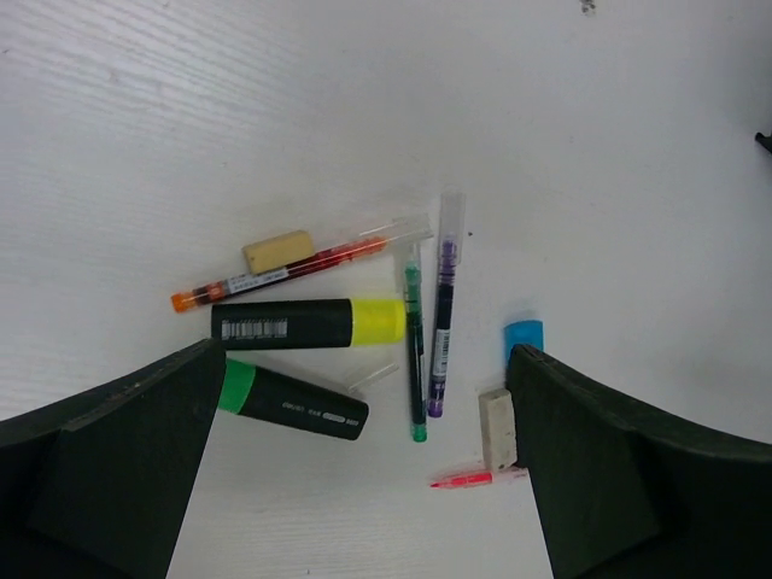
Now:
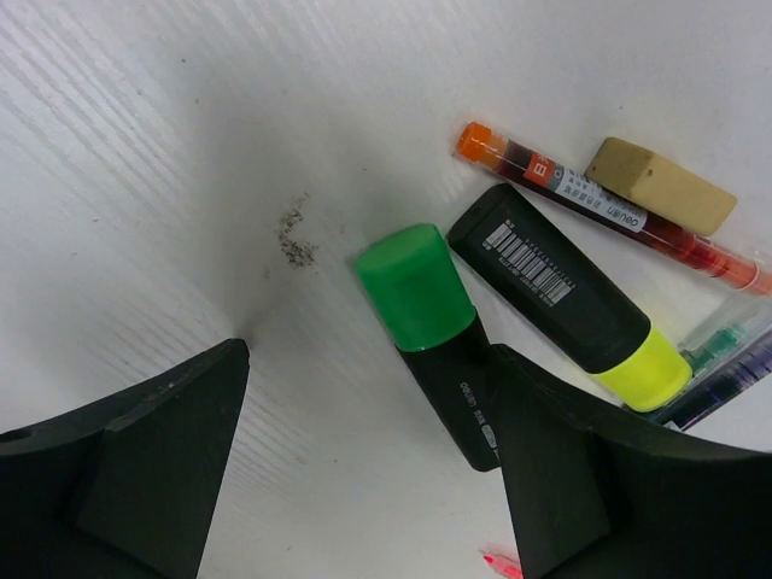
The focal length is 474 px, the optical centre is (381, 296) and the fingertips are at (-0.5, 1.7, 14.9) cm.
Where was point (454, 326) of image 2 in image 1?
[245, 383]
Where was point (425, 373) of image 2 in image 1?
[260, 414]
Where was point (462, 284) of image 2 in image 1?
[236, 360]
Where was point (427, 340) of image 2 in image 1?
[240, 400]
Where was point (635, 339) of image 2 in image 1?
[348, 312]
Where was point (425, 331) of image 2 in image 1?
[234, 397]
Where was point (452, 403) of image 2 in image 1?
[291, 417]
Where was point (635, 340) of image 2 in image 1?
[349, 312]
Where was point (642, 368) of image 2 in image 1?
[372, 320]
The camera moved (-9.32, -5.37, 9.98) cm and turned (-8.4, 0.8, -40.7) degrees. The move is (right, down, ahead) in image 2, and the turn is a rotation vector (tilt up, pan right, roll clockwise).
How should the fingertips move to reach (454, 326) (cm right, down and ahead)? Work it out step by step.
Same point in image 1: (245, 383)
Lens distortion: small
With the camera's turn undone = (245, 383) rotated by (8.4, -0.8, 40.7) degrees = (238, 207)
Disparity in x = 238 - 454 = -216 px
Pixels from centre = 238 - 381 = -143 px
Depth = (focal length * move right - pixels from centre * move ahead) / disparity = (474 * (-9.32) - (-143) * 9.98) / (-216) = (-4417.68 - (-1427.14)) / (-216) = -2990.54 / (-216) = 13.8 cm
Right of the camera = (x - centre x) * depth / focal length = (454 - 381) * 13.8 / 474 = 2.1 cm
Down from the camera = (y - centre y) * depth / focal length = (326 - 296) * 13.8 / 474 = 0.9 cm
Offset = (right, down, depth) - fingertips = (2.1, 0.9, 13.8) - (-0.5, 1.7, 14.9) = (2.6, -0.8, -1.1) cm
If I closed now, would that point be between the fingertips? maybe
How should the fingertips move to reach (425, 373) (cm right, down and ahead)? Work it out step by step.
Same point in image 1: (260, 414)
Lens distortion: small
With the camera's turn undone = (260, 414) rotated by (8.4, -0.8, 40.7) degrees = (231, 240)
Disparity in x = 231 - 425 = -194 px
Pixels from centre = 231 - 381 = -150 px
Depth = (focal length * move right - pixels from centre * move ahead) / disparity = (474 * (-9.32) - (-150) * 9.98) / (-194) = (-4417.68 - (-1497)) / (-194) = -2920.68 / (-194) = 15.1 cm
Right of the camera = (x - centre x) * depth / focal length = (425 - 381) * 15.1 / 474 = 1.4 cm
Down from the camera = (y - centre y) * depth / focal length = (373 - 296) * 15.1 / 474 = 2.5 cm
Offset = (right, down, depth) - fingertips = (1.4, 2.5, 15.1) - (-0.5, 1.7, 14.9) = (1.9, 0.8, 0.2) cm
If I closed now, would that point be between the fingertips? yes
